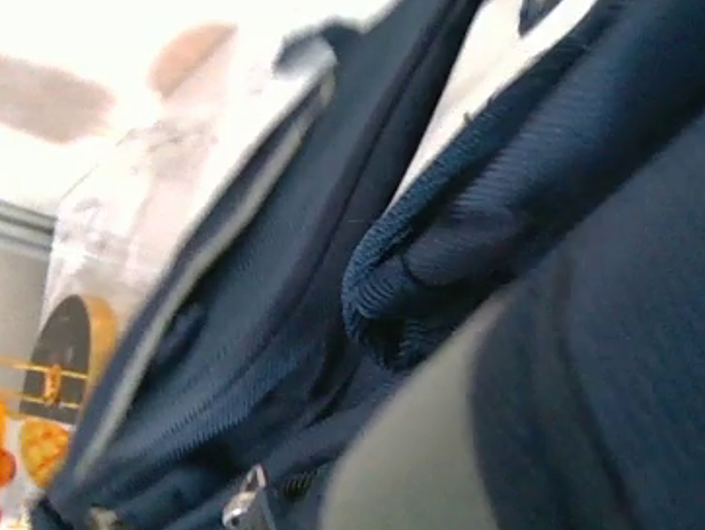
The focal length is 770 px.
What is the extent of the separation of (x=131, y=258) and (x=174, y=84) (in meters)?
0.153

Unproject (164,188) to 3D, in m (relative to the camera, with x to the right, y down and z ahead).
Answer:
(-0.149, -0.061, 0.619)

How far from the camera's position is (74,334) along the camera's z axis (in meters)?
0.634

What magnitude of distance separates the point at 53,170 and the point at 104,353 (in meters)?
0.271

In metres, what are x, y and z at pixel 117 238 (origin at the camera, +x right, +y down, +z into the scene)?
(-0.201, -0.022, 0.671)

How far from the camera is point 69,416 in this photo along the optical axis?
60.2cm

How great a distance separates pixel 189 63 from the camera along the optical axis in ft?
2.086

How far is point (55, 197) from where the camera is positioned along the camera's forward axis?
33.12 inches

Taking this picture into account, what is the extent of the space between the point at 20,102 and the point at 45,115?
0.082 ft

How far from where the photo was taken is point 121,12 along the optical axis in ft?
1.899

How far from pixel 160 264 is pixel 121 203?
0.125 metres

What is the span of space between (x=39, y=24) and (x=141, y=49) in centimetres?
7.4

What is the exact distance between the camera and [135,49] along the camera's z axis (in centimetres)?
61.9

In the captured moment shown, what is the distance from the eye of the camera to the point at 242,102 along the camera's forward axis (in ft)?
1.801

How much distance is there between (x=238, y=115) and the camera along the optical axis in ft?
1.798

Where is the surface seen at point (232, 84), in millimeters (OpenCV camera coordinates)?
(-87, -132, 570)

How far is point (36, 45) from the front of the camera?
24.10 inches
